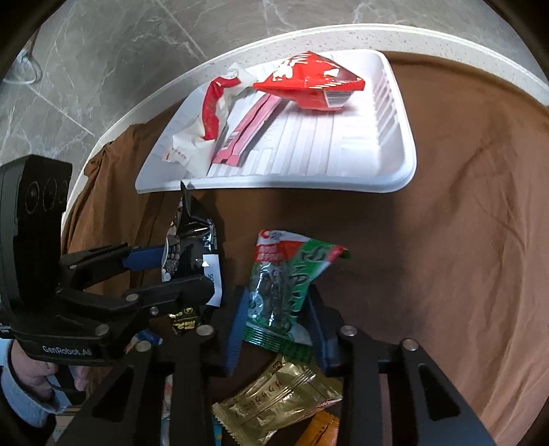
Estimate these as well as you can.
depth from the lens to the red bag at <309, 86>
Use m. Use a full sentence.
The camera is separated from the red bag at <309, 86> by 0.116m.
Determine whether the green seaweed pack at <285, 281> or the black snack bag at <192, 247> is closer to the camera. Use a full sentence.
Measured from the camera, the closer of the green seaweed pack at <285, 281> and the black snack bag at <192, 247> is the green seaweed pack.
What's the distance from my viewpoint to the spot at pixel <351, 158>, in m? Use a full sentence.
From the viewpoint of this photo, the spot at pixel <351, 158> is 0.145m away.
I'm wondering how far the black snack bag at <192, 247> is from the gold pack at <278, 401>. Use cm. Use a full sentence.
distance from the gold pack at <278, 401> to the black snack bag at <192, 247> is roughly 12.0cm
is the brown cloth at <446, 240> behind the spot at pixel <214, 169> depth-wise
Nope.
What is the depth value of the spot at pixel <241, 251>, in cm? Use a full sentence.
Along the camera's viewing axis, the spot at pixel <241, 251> is 15.7cm out.
